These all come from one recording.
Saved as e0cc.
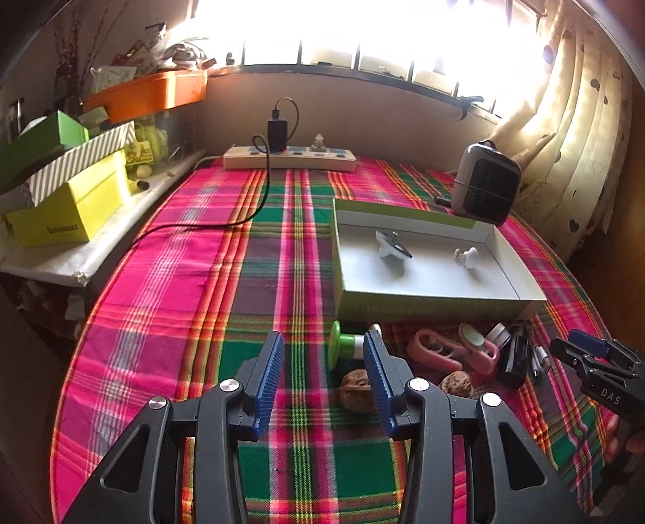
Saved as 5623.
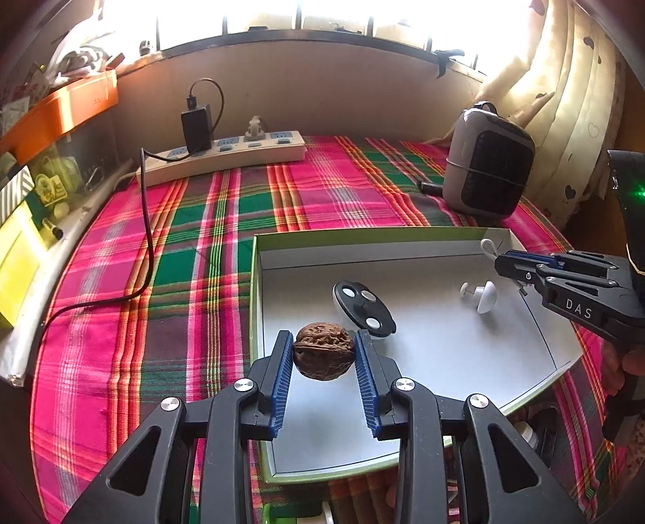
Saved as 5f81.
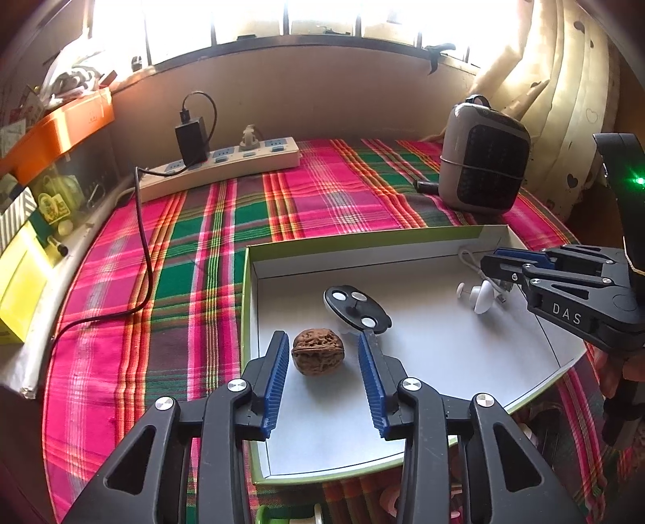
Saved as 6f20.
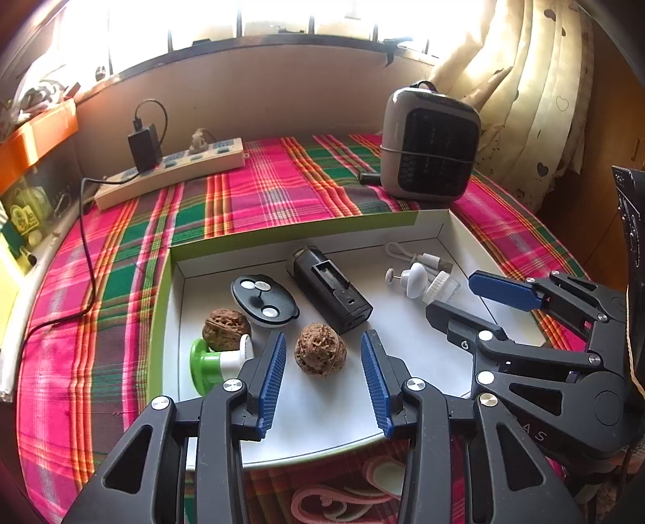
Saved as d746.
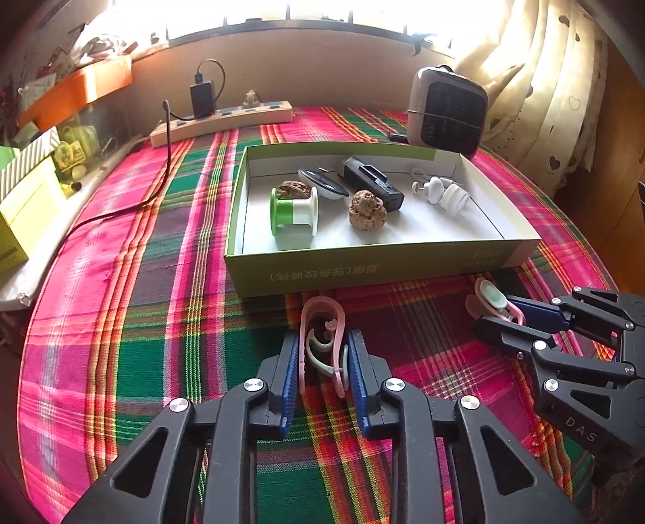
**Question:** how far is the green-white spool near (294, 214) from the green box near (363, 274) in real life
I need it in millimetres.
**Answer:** Roughly 60 mm

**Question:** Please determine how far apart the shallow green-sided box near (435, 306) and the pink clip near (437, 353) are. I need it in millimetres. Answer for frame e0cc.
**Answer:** Roughly 37 mm

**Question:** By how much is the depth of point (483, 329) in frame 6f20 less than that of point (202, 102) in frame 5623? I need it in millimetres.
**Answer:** 243 mm

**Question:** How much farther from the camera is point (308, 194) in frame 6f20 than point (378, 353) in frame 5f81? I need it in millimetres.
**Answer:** 175 mm

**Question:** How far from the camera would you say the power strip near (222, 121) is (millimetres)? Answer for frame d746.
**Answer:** Roughly 330 mm

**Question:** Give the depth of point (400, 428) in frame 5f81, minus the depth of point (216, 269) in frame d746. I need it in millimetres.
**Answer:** -92 mm

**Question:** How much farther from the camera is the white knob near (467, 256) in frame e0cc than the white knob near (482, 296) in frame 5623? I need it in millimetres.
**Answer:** 97 mm

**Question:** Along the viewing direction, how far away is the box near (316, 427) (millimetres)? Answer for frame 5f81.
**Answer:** Roughly 121 mm

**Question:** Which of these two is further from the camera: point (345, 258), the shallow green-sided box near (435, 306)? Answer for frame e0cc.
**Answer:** Point (345, 258)

